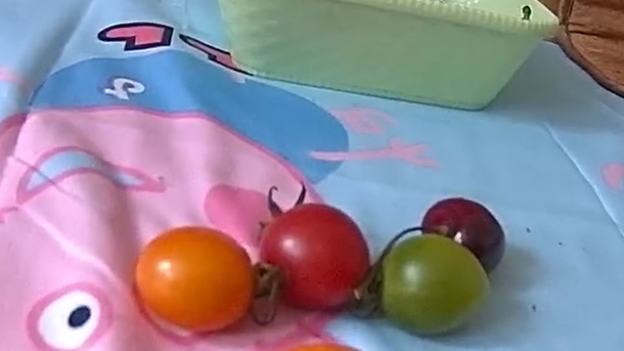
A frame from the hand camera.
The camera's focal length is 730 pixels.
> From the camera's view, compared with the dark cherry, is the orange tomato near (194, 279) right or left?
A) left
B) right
A) left
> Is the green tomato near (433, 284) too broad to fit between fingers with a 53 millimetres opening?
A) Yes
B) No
B) No
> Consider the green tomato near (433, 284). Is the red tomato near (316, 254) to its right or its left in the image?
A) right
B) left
B) left
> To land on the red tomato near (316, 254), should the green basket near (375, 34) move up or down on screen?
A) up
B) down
B) down
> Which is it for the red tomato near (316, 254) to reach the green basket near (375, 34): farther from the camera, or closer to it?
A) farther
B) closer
A) farther
